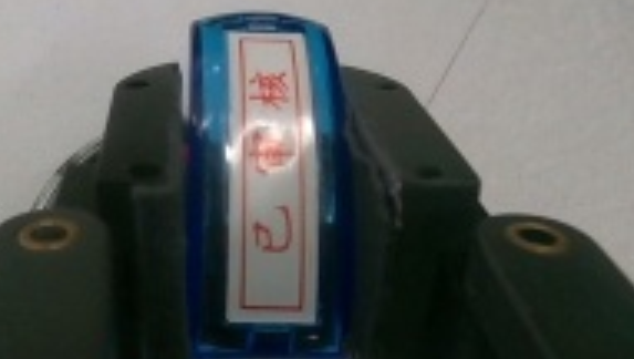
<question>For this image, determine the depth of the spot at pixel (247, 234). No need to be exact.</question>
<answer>4 in</answer>
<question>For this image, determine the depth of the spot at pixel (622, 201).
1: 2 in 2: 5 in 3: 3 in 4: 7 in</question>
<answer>4</answer>
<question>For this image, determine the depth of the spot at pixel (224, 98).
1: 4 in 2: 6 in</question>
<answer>1</answer>
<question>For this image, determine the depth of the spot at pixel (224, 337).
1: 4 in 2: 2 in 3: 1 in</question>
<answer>1</answer>
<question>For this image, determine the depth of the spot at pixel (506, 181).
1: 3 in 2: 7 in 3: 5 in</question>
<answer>2</answer>
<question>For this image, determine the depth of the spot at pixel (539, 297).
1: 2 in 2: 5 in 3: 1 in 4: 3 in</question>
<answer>4</answer>
